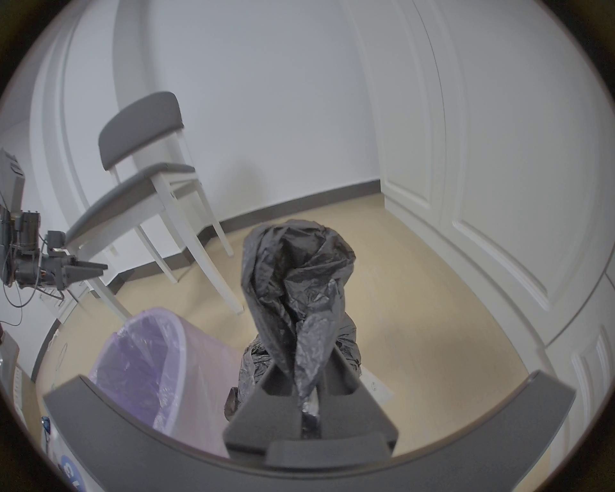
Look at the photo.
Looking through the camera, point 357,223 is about 72.9 centimetres away.
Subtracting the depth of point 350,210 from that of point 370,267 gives -36.1 centimetres.
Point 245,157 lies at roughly 78.4 centimetres from the camera.
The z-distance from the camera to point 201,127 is 66.5 centimetres.
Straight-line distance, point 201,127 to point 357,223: 94.3 centimetres.
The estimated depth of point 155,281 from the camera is 74.3 centimetres.
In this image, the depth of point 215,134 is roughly 69.7 centimetres.
